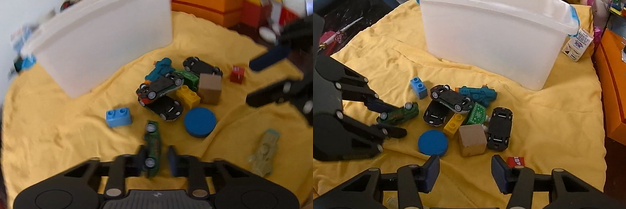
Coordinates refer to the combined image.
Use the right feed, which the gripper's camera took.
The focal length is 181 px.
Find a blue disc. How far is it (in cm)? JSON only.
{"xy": [433, 142], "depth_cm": 22.7}
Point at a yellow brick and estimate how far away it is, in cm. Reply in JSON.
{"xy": [453, 124], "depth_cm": 23.3}
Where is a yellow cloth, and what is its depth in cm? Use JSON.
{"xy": [552, 123], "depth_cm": 25.4}
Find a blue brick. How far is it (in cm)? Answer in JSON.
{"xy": [418, 87], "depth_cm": 27.0}
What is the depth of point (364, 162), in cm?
20.9
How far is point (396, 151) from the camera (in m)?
0.219
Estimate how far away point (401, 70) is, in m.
0.315
